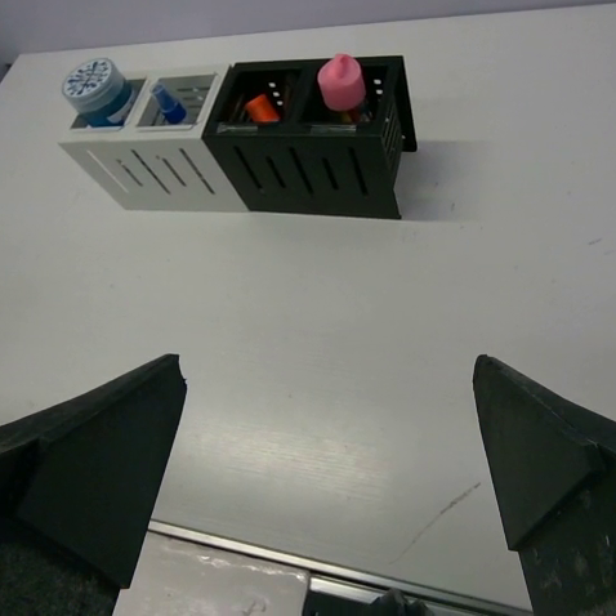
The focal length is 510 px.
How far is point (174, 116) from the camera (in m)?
0.54
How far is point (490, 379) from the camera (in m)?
0.13
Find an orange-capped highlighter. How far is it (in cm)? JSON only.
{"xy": [259, 107], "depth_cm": 55.2}
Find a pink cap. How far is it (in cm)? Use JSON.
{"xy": [339, 75], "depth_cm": 46.5}
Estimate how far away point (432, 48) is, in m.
0.68
